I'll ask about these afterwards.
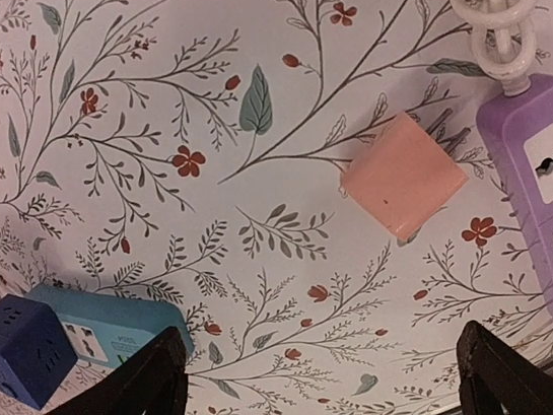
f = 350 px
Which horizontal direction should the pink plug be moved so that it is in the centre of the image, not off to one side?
Left
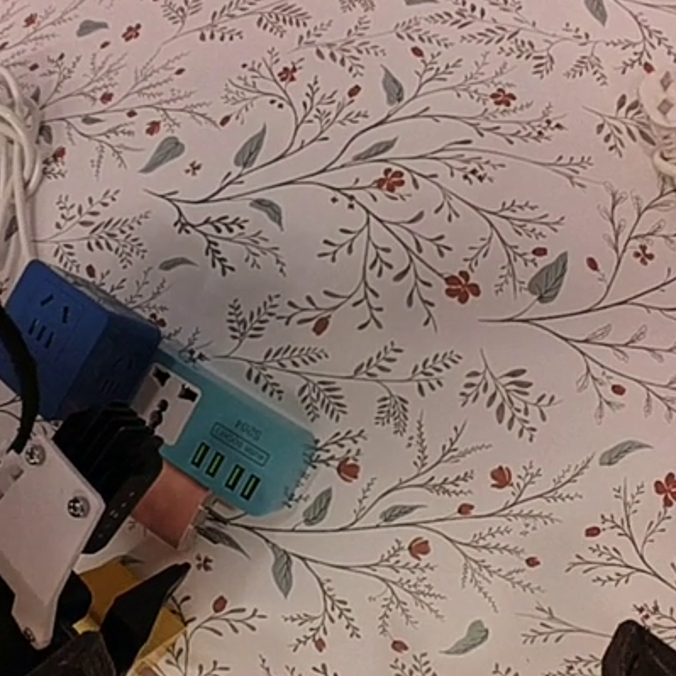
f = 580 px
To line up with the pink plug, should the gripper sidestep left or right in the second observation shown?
Left
